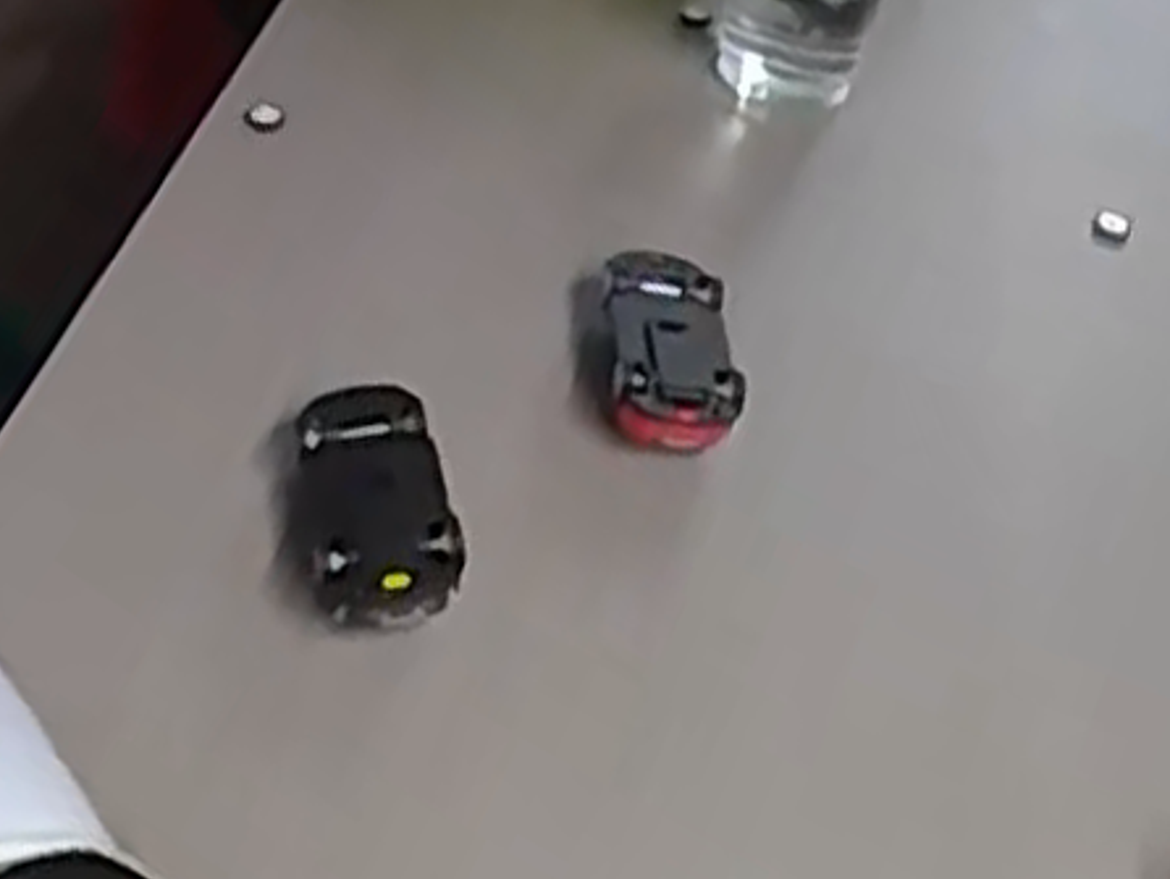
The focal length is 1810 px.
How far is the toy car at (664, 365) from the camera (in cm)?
45.6
